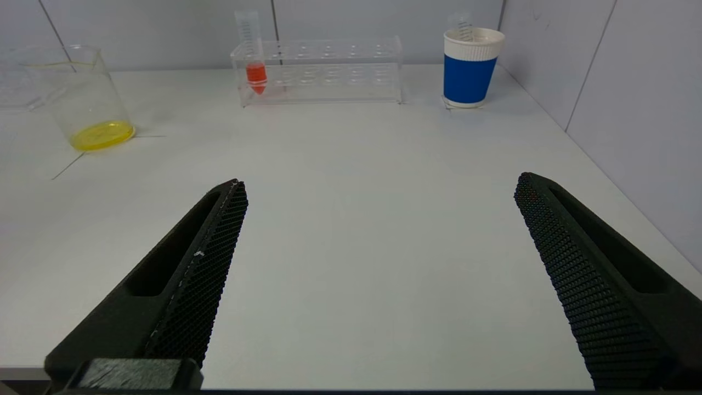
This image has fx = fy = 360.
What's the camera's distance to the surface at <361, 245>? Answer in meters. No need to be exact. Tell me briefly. Close to 0.30 m.
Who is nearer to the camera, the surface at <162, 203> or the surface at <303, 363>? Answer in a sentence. The closer one is the surface at <303, 363>.
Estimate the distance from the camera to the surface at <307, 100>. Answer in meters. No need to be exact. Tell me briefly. Approximately 0.54 m.
